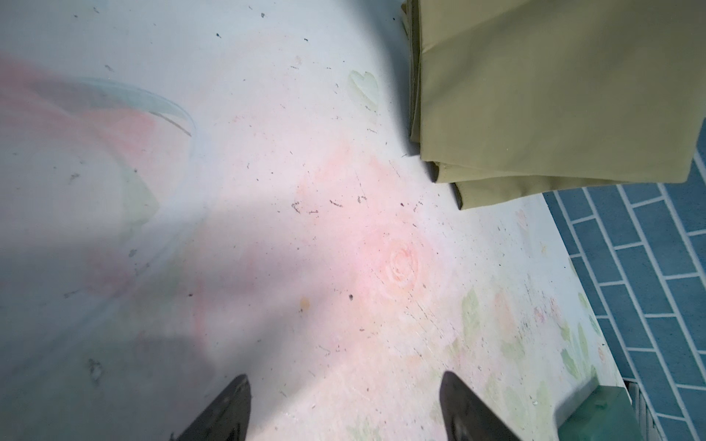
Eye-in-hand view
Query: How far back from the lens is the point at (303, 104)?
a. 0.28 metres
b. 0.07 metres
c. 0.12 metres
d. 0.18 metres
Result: d. 0.18 metres
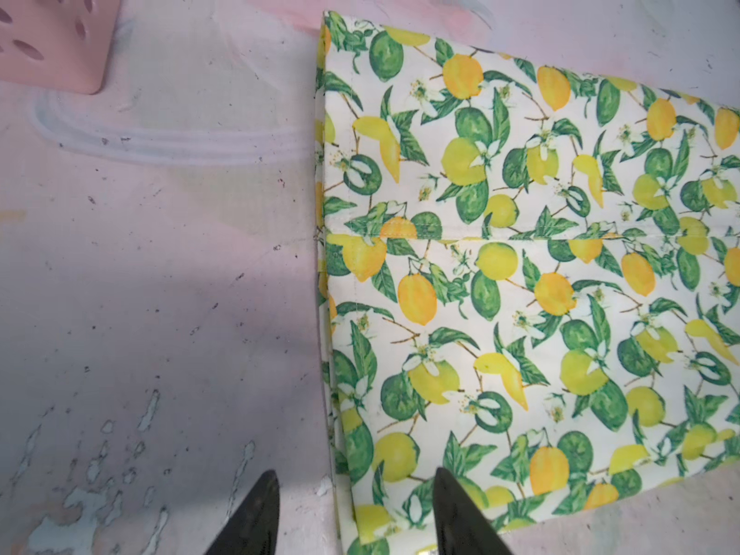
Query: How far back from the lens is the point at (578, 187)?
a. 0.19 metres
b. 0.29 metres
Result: a. 0.19 metres
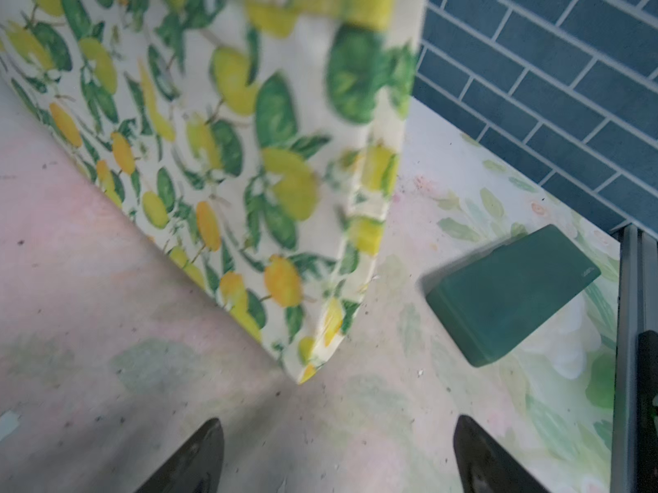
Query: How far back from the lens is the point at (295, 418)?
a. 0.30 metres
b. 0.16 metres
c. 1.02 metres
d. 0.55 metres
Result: b. 0.16 metres
